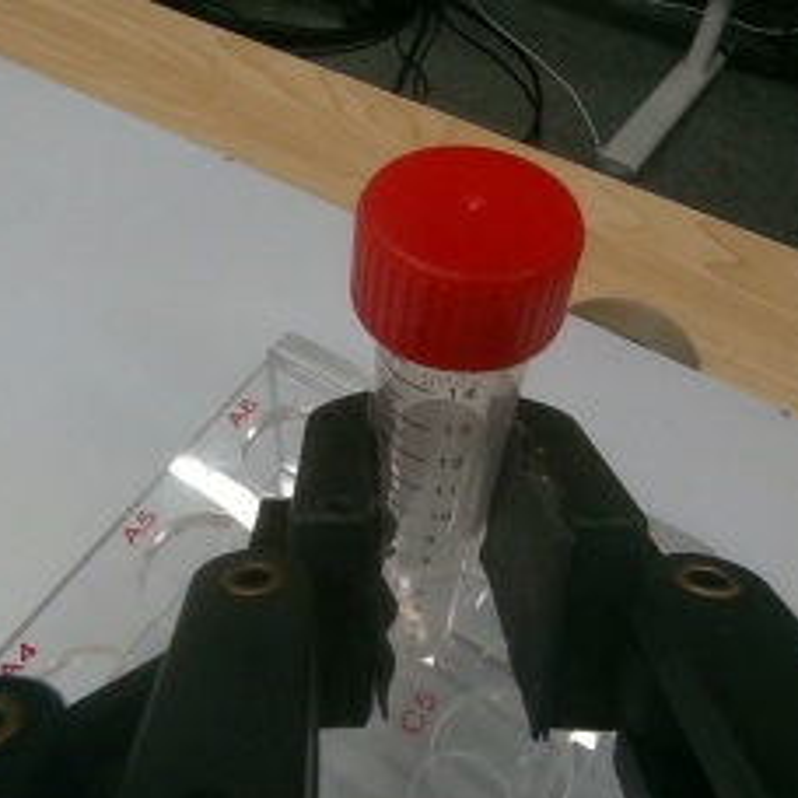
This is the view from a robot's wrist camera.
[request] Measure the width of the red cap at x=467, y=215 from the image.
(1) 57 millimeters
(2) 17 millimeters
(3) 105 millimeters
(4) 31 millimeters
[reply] 2
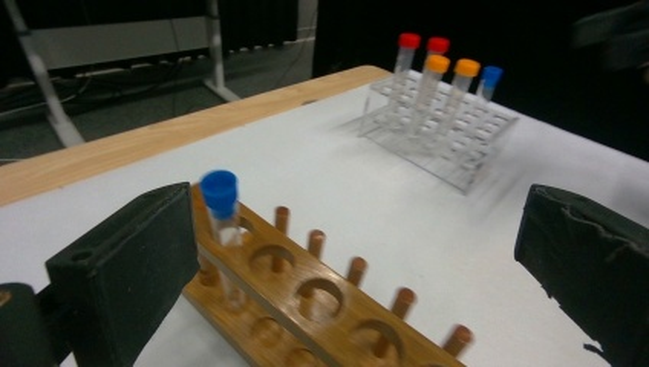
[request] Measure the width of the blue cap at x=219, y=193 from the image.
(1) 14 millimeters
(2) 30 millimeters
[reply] 1
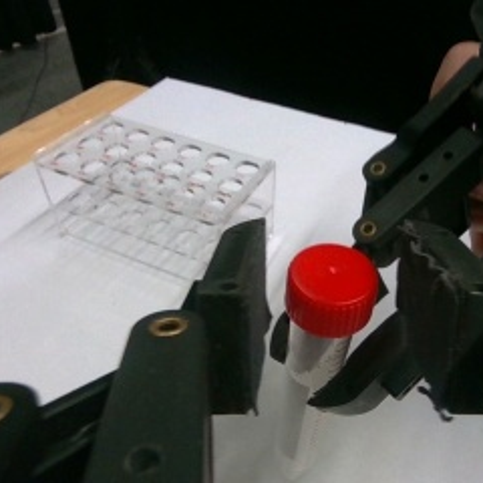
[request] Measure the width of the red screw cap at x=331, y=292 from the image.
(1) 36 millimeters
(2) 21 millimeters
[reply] 2
